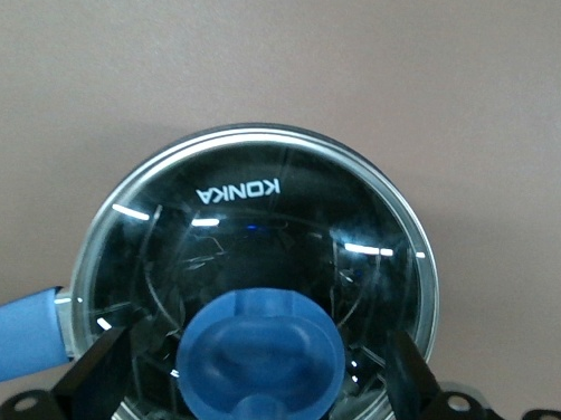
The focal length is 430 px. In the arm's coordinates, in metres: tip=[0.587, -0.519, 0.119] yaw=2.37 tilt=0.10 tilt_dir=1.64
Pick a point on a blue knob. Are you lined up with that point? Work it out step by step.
Blue knob: at (263, 353)
Spot straight below the gripper: (260, 338)
Gap right in the image ≈ 0.001 m
Gap up in the image ≈ -0.003 m
Image right, in the arm's axes = (cos(yaw), sin(yaw)) = (cos(2.37), sin(2.37)) = (-0.717, 0.697)
Image up, in the arm's axes = (-sin(yaw), cos(yaw)) = (-0.697, -0.717)
Move = gap right × image right + gap up × image up = 0.001 × (-0.717, 0.697) + (-0.003) × (-0.697, -0.717) = (0.001, 0.003) m
Target = tip + move = (0.587, -0.519) + (0.001, 0.003) = (0.588, -0.516) m
Length of the move = √(0.001² + 0.003²) = 0.003 m
Lined up (within 0.02 m)? 0.003 < 0.02, so yes
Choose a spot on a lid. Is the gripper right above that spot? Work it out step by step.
Lid: at (263, 226)
Spot straight below the gripper: (260, 338)
Gap right in the image ≈ 0.003 m
Gap up in the image ≈ 0.037 m
Image right, in the arm's axes = (cos(yaw), sin(yaw)) = (cos(2.37), sin(2.37)) = (-0.717, 0.697)
Image up, in the arm's axes = (-sin(yaw), cos(yaw)) = (-0.697, -0.717)
Move = gap right × image right + gap up × image up = 0.003 × (-0.717, 0.697) + 0.037 × (-0.697, -0.717) = (-0.028, -0.024) m
Target = tip + move = (0.587, -0.519) + (-0.028, -0.024) = (0.559, -0.543) m
Length of the move = √((-0.028)² + (-0.024)²) = 0.037 m
Lined up (within 0.02 m)? 0.037 ≥ 0.02, so no
